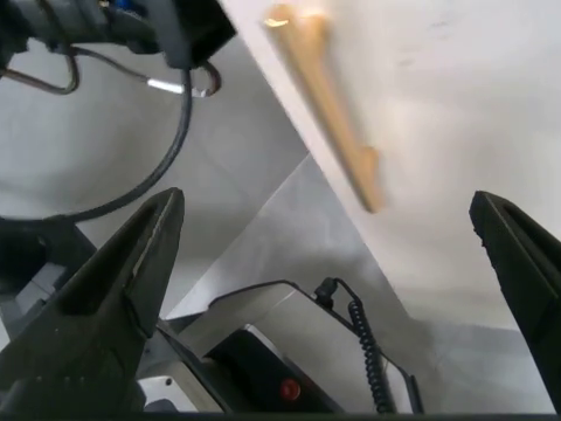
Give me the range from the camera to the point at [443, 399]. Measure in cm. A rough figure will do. 69 cm
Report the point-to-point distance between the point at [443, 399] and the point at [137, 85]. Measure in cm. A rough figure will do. 87 cm
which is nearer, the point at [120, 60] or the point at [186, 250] the point at [120, 60]
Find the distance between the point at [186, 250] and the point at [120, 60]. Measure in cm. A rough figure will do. 54 cm
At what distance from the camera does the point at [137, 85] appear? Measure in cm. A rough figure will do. 82 cm
